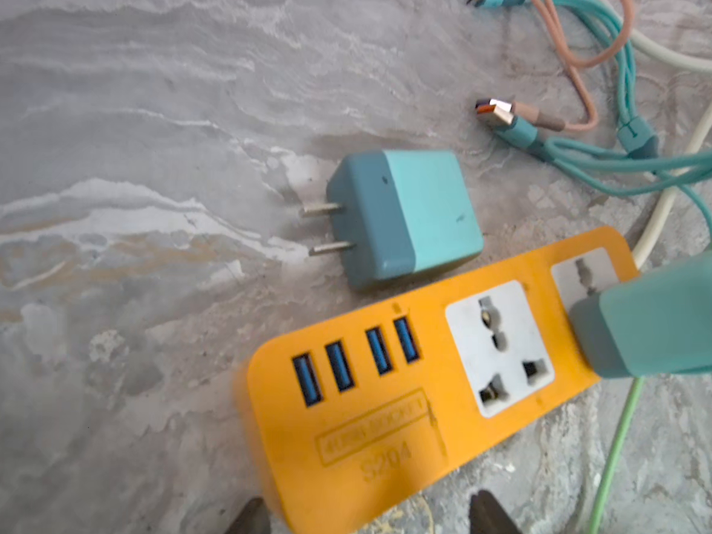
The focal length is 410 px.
**How far off is the point at column 515, row 393 from whoever took this picture? Give it in centimeters. Format: JSON**
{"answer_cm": 12.4}

**How far off is the point at column 84, row 442 from whoever took this picture? Give it in centimeters. Format: JSON**
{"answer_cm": 10.6}

**How far off is the point at column 195, row 235 from whoever took this picture? Give it in centimeters. Format: JSON**
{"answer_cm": 13.1}

**How far off is the point at column 106, row 180 from whoever took this picture? Give it in centimeters. Format: JSON**
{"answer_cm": 12.6}

**How far off is the point at column 531, row 360 from whoever took this picture? Give it in centimeters. Format: JSON**
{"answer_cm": 12.9}

**How far off is the point at column 279, row 451 from whoever took this picture? Give it in centimeters. Format: JSON**
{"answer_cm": 9.7}

**At what distance from the camera does the point at column 450, row 382 appear? Give it in centimeters. Format: JSON**
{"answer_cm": 11.8}

